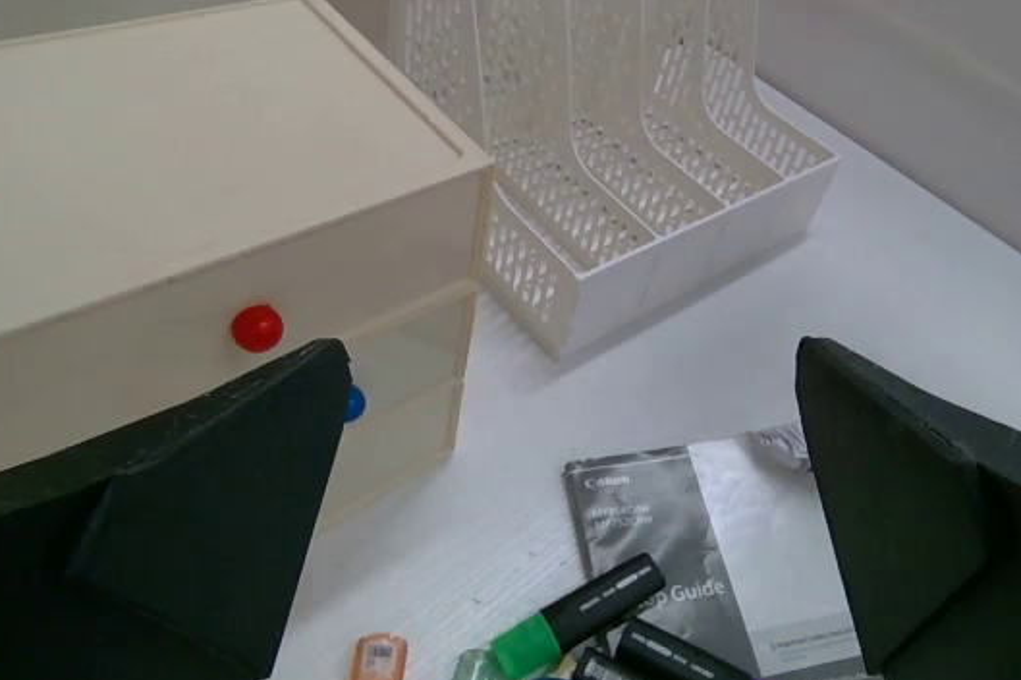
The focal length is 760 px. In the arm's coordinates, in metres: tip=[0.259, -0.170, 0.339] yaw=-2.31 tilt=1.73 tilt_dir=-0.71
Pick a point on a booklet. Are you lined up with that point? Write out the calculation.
Booklet: at (726, 512)
Spot straight below the gripper: below the picture
Gap right in the picture: about 0.159 m
Gap up in the picture: about 0.169 m
Picture right, in the arm's axes = (cos(yaw), sin(yaw)) = (cos(-2.31), sin(-2.31)) = (-0.674, -0.739)
Picture up, in the arm's axes = (-sin(yaw), cos(yaw)) = (0.739, -0.674)
Move = gap right * picture right + gap up * picture up = 0.159 * (-0.674, -0.739) + 0.169 * (0.739, -0.674) = (0.018, -0.231) m
Target = tip + move = (0.259, -0.170) + (0.018, -0.231) = (0.277, -0.401) m
Distance to move = sqrt(0.018^2 + (-0.231)^2) = 0.232 m
Lined up (within 0.02 m)? 0.232 >= 0.02, so no
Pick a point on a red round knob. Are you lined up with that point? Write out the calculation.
Red round knob: at (257, 327)
Spot straight below the gripper: below the picture
Gap right in the picture: about -0.104 m
Gap up in the picture: about 0.104 m
Picture right, in the arm's axes = (cos(yaw), sin(yaw)) = (cos(-2.31), sin(-2.31)) = (-0.674, -0.739)
Picture up, in the arm's axes = (-sin(yaw), cos(yaw)) = (0.739, -0.674)
Move = gap right * picture right + gap up * picture up = -0.104 * (-0.674, -0.739) + 0.104 * (0.739, -0.674) = (0.147, 0.007) m
Target = tip + move = (0.259, -0.170) + (0.147, 0.007) = (0.406, -0.163) m
Distance to move = sqrt(0.147^2 + 0.007^2) = 0.147 m
Lined up (within 0.02 m)? 0.147 >= 0.02, so no
